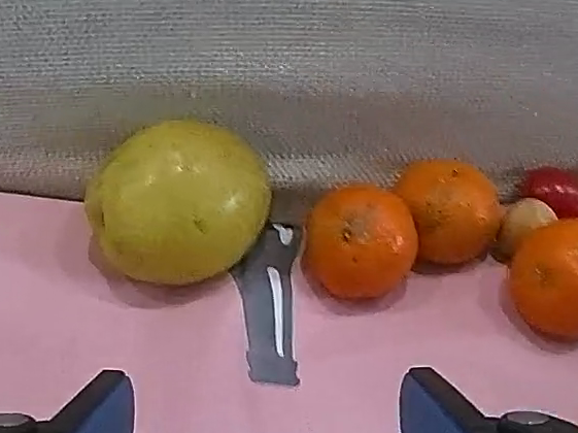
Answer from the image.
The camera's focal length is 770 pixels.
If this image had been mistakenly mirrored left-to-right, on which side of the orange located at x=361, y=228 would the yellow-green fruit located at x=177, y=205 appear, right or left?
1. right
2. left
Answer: 1
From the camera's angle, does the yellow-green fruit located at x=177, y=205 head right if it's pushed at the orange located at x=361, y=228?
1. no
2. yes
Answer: 2
